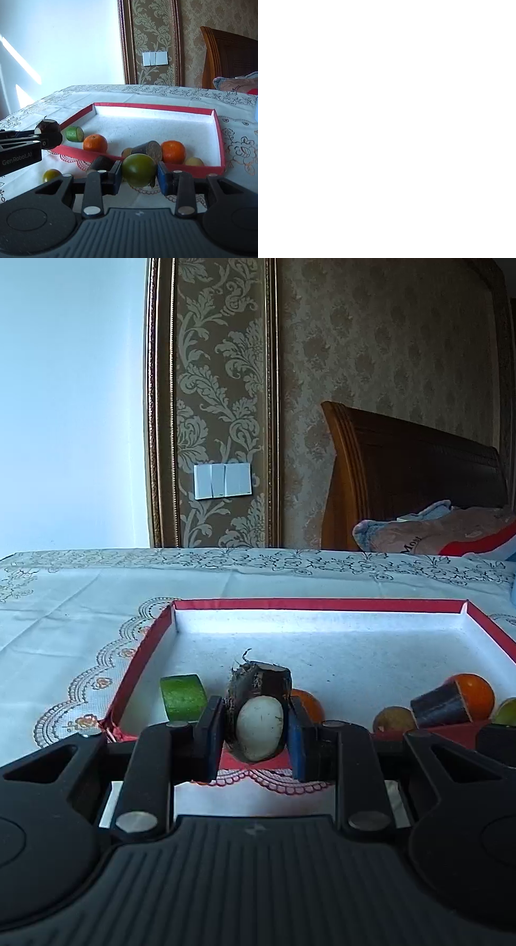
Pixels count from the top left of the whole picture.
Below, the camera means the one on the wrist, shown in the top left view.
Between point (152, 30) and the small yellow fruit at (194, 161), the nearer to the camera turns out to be the small yellow fruit at (194, 161).
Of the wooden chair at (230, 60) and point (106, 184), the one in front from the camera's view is point (106, 184).
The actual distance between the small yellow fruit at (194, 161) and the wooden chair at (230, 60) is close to 1.270 m.
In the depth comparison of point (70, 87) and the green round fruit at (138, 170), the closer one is the green round fruit at (138, 170).
